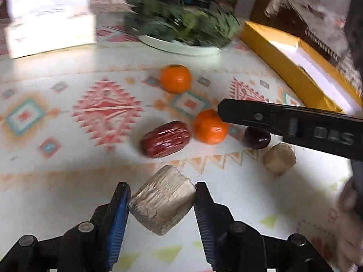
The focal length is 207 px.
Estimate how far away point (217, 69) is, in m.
0.298
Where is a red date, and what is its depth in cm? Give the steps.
Location: (165, 139)
Edge pixels: (140, 150), (189, 130)
Apparent size = √((189 − 140)² + (150 − 130)²) = 53 px
Physical size ≈ 4.4 cm
Distance = focal length × physical size ÷ apparent size = 207 × 4.4 ÷ 53 = 17.2 cm
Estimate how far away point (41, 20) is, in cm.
22.8
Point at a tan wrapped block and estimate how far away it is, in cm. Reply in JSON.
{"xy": [163, 206], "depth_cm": 10.3}
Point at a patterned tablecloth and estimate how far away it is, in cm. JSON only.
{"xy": [29, 143], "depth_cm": 16.4}
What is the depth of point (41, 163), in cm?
15.4
